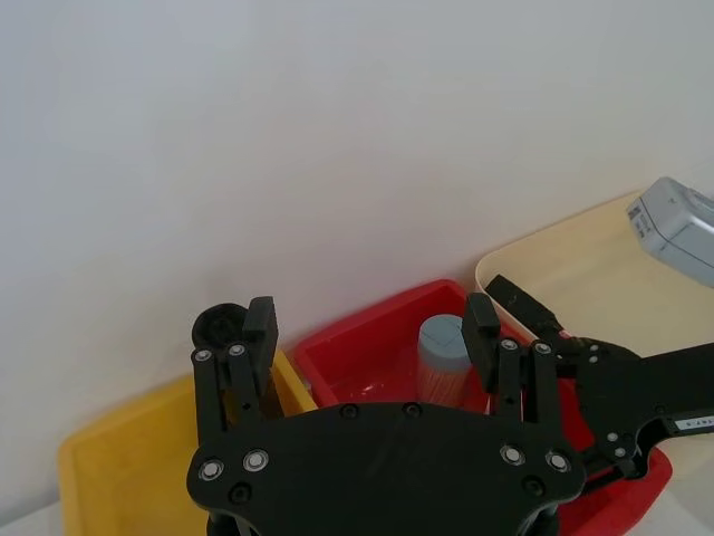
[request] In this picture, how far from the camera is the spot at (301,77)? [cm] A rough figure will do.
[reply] It's roughly 28 cm from the lens.
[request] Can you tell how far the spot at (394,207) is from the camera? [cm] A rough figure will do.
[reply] Somewhere near 38 cm.
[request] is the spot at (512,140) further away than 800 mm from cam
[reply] Nope
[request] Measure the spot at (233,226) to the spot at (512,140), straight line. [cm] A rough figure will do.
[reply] About 27 cm.
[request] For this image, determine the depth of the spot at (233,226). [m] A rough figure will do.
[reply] I'd say 0.31 m.
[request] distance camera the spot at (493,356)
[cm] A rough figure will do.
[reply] 15 cm.
